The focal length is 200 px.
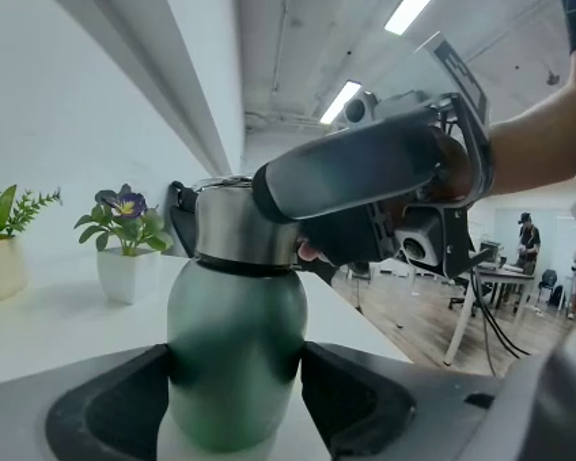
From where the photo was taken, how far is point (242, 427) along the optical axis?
66mm

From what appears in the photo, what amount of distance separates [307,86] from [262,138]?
1.67 m

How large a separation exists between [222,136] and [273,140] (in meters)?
3.46

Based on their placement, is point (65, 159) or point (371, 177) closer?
point (371, 177)

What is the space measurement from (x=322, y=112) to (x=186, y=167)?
3709mm

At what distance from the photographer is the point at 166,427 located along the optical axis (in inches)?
2.90

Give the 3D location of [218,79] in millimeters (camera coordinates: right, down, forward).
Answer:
(-390, -980, 1111)

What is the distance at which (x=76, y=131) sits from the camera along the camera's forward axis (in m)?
0.30

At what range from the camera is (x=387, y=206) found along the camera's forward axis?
17.4 centimetres

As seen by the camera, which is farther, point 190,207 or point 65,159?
point 190,207

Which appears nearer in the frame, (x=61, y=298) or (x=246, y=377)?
(x=246, y=377)

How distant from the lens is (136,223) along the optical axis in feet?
0.61

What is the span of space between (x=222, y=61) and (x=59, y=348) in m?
1.69

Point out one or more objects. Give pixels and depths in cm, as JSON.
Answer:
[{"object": "steel lid", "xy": [231, 226], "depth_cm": 7.2}]

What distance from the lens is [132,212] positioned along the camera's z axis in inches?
7.57

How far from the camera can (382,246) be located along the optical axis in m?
0.18

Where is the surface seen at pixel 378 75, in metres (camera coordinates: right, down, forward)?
(1.564, -2.451, 2.930)

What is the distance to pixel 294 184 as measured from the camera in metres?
0.07
